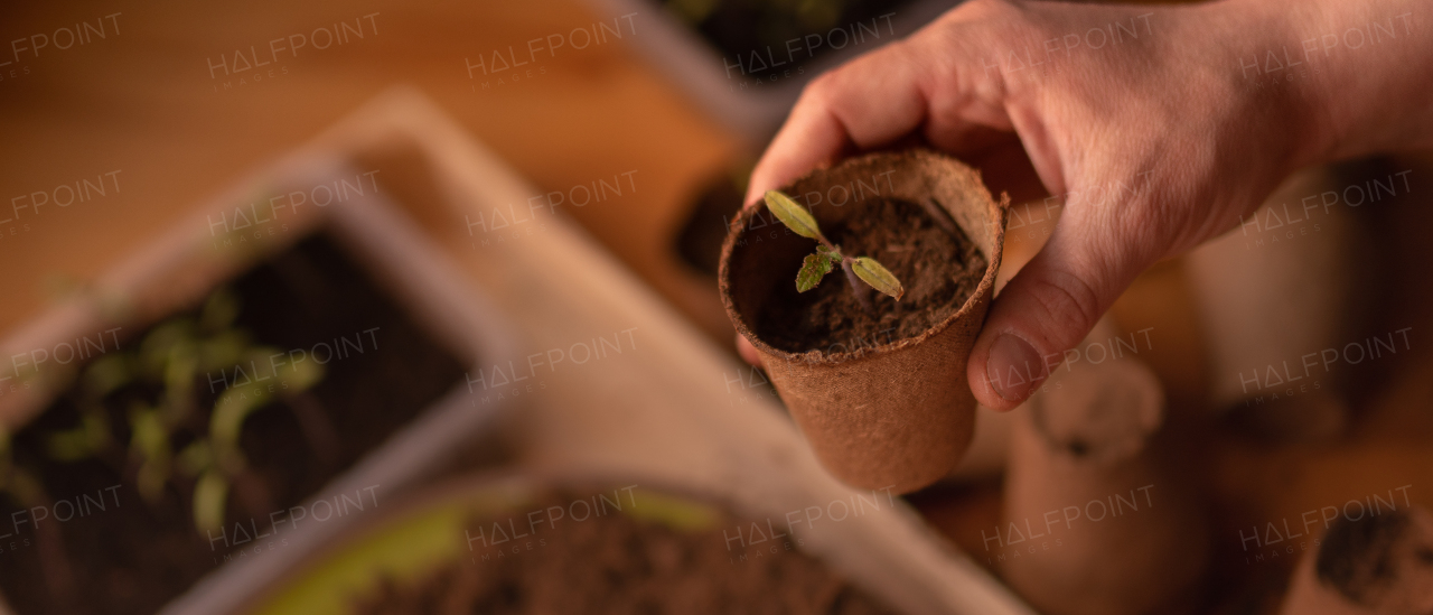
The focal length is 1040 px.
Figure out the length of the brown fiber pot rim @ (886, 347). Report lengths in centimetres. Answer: I'd put the brown fiber pot rim @ (886, 347) at 5.9 centimeters.
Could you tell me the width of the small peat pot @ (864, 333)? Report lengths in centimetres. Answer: 5.6 centimeters or so.
